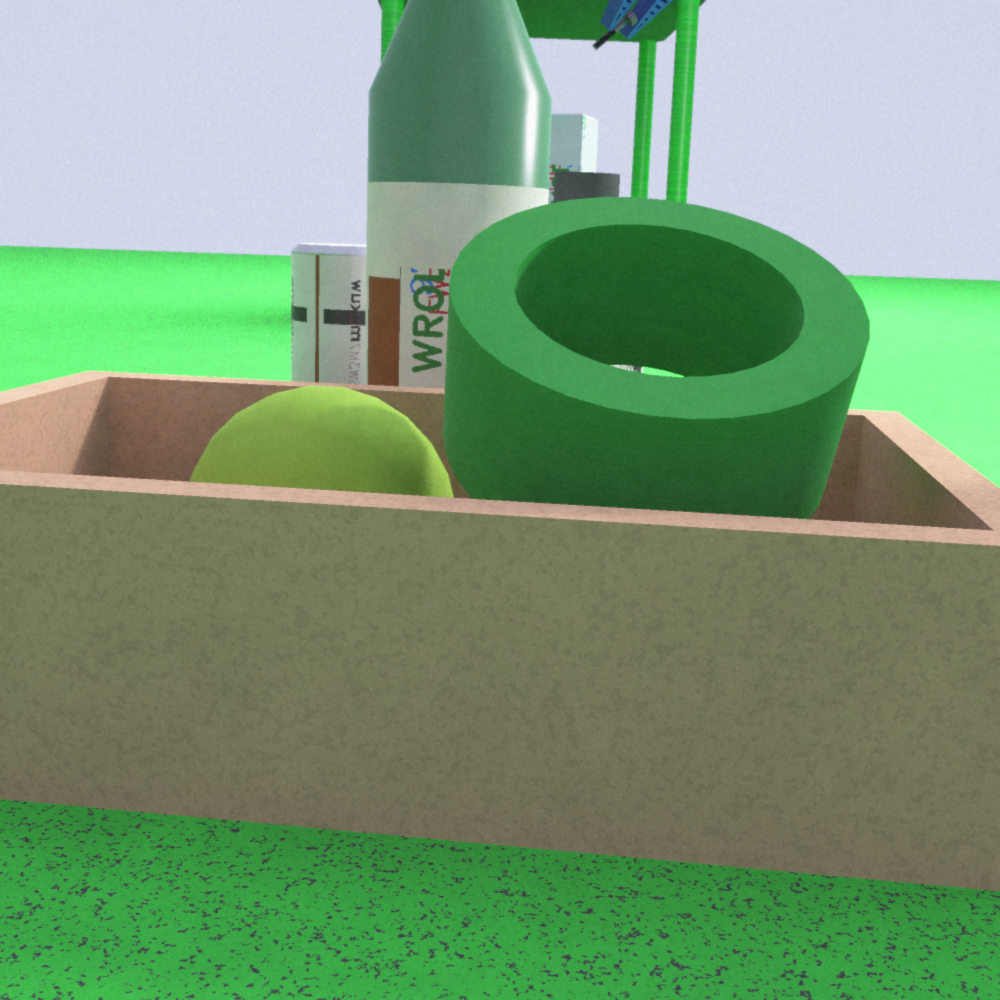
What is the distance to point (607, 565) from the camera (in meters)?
0.261

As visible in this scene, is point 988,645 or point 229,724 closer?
point 988,645

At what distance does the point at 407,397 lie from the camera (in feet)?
1.472

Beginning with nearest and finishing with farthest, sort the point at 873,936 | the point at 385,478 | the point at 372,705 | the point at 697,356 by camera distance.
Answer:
the point at 873,936, the point at 372,705, the point at 385,478, the point at 697,356

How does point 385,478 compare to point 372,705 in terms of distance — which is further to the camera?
point 385,478

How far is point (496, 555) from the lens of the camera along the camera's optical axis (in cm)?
26.3

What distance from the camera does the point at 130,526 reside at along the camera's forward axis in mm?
272

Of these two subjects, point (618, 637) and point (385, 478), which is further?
point (385, 478)

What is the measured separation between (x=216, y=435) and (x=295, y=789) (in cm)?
13.1

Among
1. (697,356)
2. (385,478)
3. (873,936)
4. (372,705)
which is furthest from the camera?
(697,356)

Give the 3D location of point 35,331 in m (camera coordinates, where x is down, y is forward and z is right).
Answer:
(-0.192, 1.423, -0.530)

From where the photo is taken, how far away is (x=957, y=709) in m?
0.258

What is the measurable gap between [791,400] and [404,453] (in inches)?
4.63

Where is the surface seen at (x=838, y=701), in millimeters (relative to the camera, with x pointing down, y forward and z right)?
(42, 261, 71)

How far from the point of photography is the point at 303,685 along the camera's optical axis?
0.275 meters

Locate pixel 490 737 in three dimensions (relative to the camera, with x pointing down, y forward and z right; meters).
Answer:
(0.052, 0.272, -0.002)

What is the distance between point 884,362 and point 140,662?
1.264 m

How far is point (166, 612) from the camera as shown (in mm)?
275

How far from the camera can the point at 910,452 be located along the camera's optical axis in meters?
0.357

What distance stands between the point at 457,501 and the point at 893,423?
7.87 inches

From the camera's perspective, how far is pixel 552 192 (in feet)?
2.212

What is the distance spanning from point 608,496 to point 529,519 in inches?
1.82

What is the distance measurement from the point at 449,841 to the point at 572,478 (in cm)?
9.0
